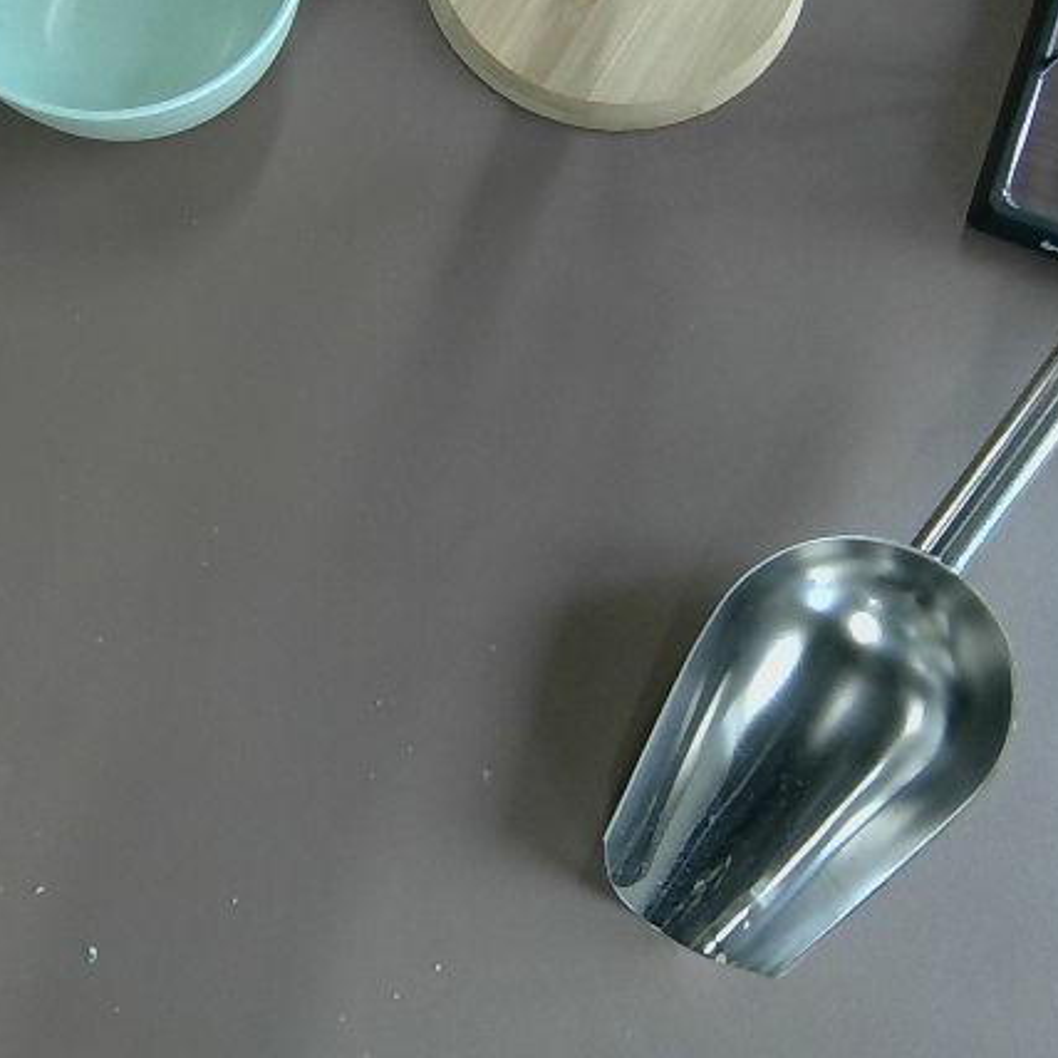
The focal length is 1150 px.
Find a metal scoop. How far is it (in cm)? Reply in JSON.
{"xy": [831, 724], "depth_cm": 37.8}
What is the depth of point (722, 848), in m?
0.371
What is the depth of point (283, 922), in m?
0.379
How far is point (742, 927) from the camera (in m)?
0.365
